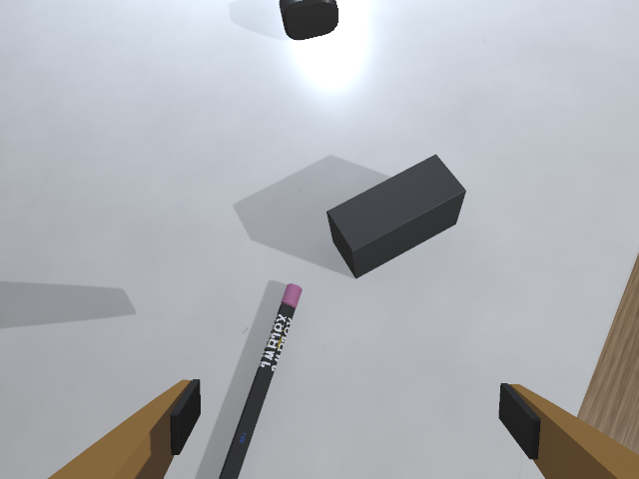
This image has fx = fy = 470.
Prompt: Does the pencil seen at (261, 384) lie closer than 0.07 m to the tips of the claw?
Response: No

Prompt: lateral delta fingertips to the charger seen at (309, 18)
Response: 0.019 m to the left, roughly.

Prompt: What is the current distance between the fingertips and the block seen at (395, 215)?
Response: roughly 0.135 m

